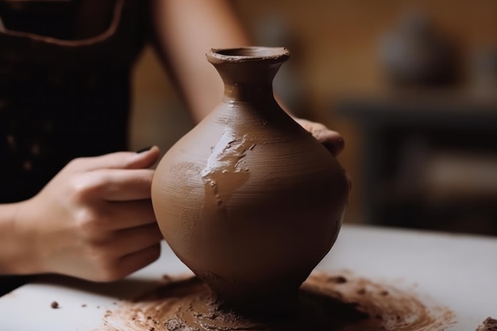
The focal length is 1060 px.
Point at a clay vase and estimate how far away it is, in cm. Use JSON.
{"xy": [249, 190], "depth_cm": 80.9}
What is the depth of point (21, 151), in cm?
104.7
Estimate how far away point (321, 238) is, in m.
0.84
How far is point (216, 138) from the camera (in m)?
0.84
